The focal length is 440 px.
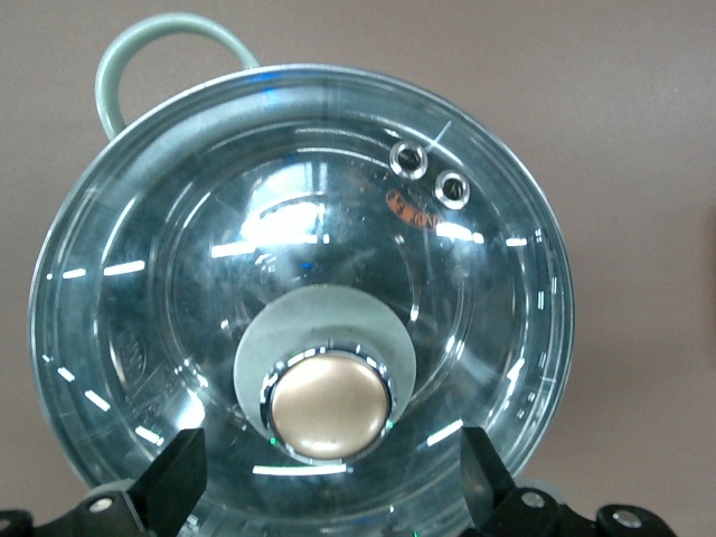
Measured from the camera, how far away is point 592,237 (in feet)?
1.151

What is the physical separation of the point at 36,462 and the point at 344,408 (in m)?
0.318

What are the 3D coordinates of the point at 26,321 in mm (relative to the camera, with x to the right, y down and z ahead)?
(-241, 35, 308)

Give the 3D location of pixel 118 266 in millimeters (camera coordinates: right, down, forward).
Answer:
(-110, -3, 194)

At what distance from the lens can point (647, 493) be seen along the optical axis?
40.9 cm

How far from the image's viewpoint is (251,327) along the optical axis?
0.164 m

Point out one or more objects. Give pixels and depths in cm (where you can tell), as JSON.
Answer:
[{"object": "glass lid", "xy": [301, 302]}, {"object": "lid knob", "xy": [327, 404], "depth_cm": 14.8}]

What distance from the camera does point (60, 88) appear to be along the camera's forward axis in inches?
11.13

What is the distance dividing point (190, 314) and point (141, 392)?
0.145 feet

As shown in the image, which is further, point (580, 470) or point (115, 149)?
point (580, 470)

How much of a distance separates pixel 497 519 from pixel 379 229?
0.140 m

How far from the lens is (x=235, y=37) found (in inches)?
11.42

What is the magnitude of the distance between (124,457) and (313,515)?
0.315 ft

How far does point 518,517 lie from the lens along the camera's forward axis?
98mm

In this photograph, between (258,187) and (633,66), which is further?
(633,66)

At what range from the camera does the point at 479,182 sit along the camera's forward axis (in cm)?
20.1

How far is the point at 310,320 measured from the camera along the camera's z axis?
0.530ft

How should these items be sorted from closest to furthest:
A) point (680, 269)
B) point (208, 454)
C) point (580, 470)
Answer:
point (208, 454) → point (680, 269) → point (580, 470)
